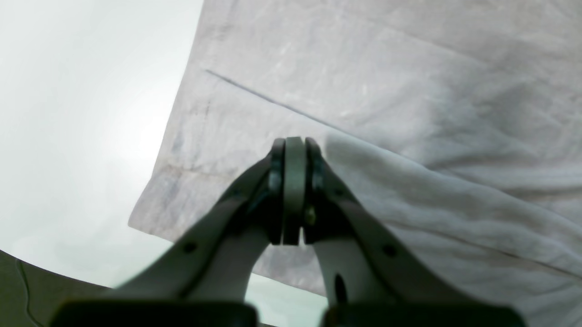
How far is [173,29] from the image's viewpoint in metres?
0.192

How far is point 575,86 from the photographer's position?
0.187 m

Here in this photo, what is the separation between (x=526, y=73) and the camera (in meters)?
0.189

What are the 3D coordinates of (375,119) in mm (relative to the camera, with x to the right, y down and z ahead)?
(64, -37, 198)

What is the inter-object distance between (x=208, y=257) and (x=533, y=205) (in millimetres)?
262

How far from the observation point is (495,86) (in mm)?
192

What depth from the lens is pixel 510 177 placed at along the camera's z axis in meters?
0.201

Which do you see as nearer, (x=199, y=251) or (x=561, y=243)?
(x=199, y=251)

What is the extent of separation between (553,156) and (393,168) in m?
0.130

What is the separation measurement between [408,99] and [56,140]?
0.942 feet

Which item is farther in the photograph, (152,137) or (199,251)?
(152,137)

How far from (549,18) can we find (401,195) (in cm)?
17.4

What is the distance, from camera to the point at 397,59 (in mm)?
191

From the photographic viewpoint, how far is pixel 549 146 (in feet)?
0.641

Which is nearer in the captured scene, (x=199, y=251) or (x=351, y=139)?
(x=199, y=251)

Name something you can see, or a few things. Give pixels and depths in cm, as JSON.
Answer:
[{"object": "cloth", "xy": [409, 91], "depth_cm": 19.4}]

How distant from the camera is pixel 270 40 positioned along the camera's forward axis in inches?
7.60

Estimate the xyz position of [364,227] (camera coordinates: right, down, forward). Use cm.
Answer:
(1.9, 1.7, 7.0)
